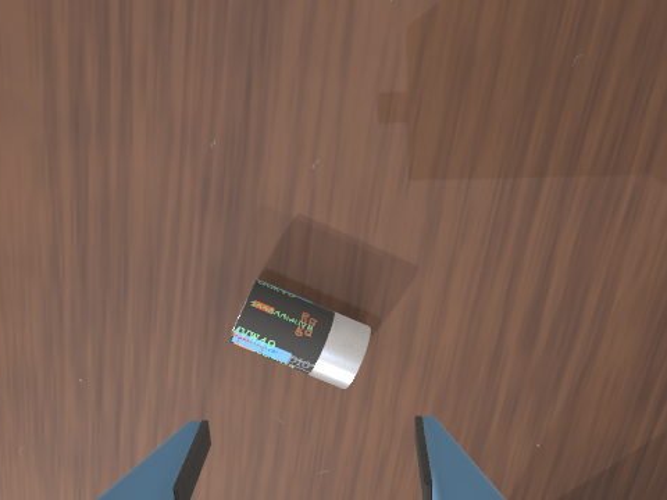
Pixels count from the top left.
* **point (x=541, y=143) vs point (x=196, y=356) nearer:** point (x=541, y=143)
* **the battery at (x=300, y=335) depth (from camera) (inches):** 11
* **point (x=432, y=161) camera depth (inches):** 11
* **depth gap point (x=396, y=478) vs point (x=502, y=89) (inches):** 3
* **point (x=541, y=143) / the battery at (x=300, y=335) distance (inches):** 6
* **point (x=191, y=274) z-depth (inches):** 12
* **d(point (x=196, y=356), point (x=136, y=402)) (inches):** 2
